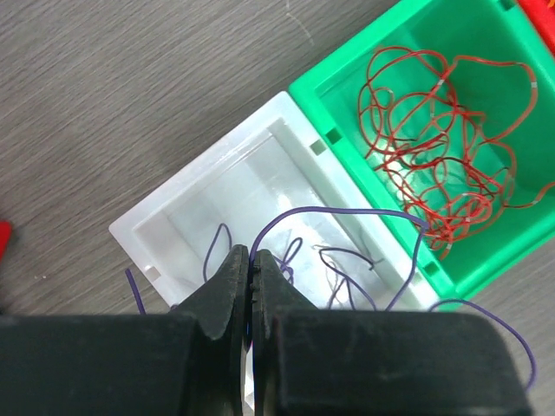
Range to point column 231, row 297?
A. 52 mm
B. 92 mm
B
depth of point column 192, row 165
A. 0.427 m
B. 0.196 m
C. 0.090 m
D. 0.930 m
B
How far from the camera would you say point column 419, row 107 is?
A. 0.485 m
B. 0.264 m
B
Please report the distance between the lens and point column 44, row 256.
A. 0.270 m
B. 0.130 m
A
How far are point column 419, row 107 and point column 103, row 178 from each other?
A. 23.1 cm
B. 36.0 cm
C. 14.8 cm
A
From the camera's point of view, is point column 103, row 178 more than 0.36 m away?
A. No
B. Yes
A
